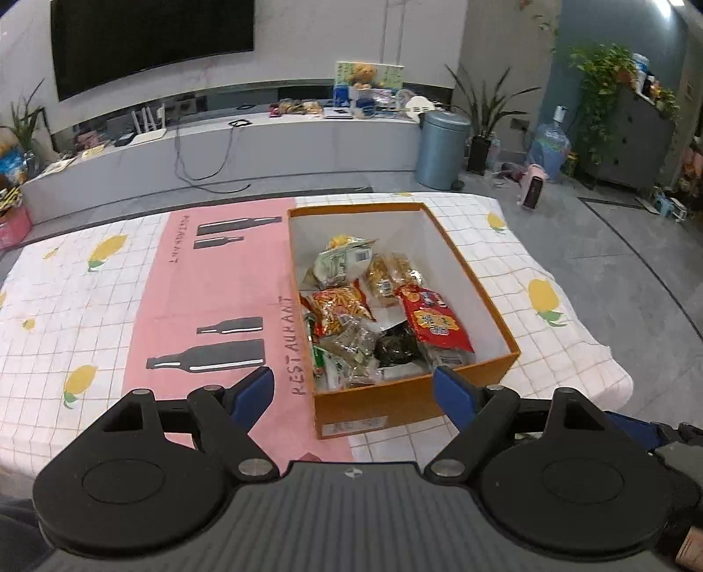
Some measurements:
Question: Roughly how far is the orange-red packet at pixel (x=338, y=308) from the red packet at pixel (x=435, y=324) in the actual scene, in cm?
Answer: 12.0 cm.

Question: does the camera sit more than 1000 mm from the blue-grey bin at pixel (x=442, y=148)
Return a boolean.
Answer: True

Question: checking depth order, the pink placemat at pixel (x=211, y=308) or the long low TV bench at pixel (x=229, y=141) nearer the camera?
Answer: The pink placemat.

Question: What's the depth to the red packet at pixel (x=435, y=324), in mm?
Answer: 378 mm.

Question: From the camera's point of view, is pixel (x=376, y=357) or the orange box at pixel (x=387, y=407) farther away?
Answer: Pixel (x=376, y=357).

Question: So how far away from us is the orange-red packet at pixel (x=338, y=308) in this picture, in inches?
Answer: 16.1 in.

